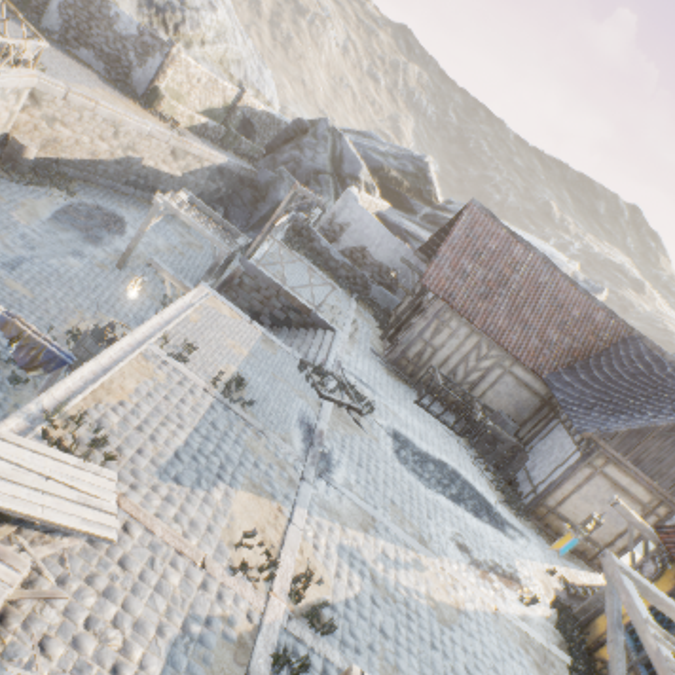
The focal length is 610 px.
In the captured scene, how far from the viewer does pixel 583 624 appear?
14.0m

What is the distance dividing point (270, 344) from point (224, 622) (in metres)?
9.14

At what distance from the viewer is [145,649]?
20.9 ft

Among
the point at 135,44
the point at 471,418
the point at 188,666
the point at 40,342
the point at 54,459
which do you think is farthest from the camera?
the point at 135,44

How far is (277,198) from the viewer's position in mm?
33281

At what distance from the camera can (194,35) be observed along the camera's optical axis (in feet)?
119

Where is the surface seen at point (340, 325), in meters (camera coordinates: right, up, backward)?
(0.03, 0.41, -21.58)

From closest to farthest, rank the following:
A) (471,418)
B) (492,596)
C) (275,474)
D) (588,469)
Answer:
(275,474)
(492,596)
(588,469)
(471,418)

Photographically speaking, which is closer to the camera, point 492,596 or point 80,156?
point 492,596

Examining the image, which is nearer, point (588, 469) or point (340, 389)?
point (340, 389)

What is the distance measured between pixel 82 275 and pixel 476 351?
1342cm

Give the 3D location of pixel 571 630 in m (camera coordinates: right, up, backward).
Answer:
(5.07, -6.43, -13.52)

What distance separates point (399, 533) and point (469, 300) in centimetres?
1070

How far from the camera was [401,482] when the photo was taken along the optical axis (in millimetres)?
14364

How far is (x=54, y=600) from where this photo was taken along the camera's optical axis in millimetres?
6095

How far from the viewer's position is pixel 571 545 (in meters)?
10.3

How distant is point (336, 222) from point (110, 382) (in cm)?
1867

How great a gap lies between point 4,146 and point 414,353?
17031 mm

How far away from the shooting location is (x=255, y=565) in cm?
864

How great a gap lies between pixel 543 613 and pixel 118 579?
1057cm

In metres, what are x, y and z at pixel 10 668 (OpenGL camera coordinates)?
(-3.02, -3.05, -5.26)

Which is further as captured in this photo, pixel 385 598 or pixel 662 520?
pixel 662 520

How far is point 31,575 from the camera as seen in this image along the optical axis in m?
6.14
